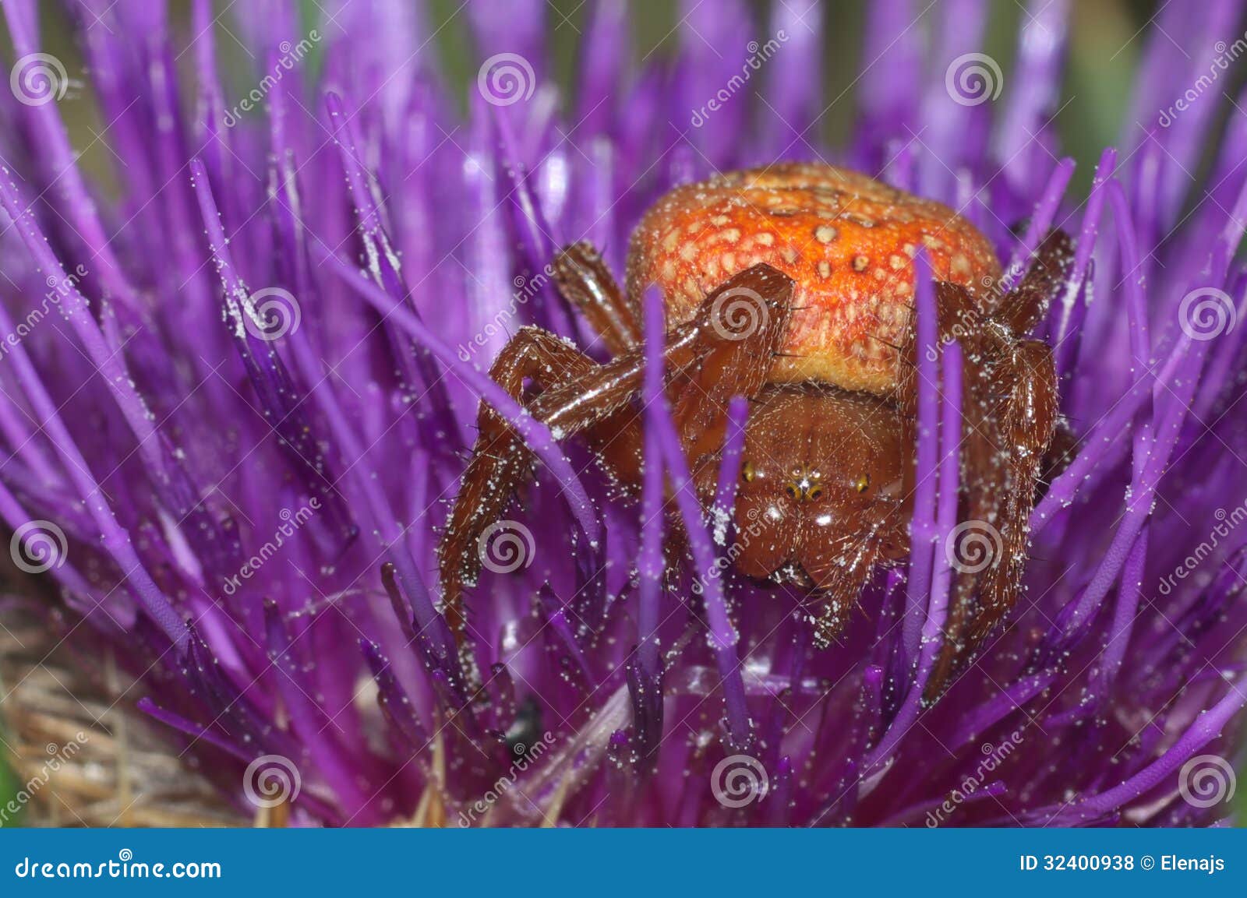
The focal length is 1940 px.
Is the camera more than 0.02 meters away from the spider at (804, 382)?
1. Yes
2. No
1.

